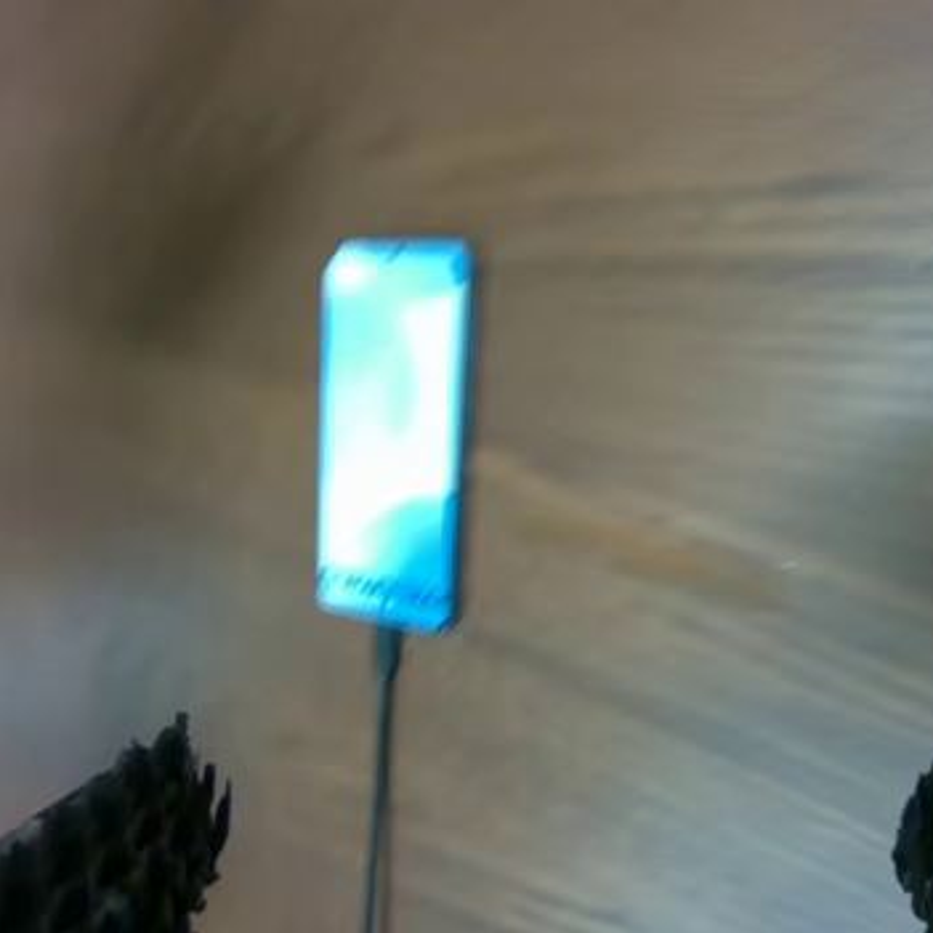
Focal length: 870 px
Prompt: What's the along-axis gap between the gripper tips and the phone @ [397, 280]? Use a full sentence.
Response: Looking down the gripper's axis, the fingertips are behind the phone by 28.2 centimeters.

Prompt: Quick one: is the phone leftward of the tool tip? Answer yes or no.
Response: Yes

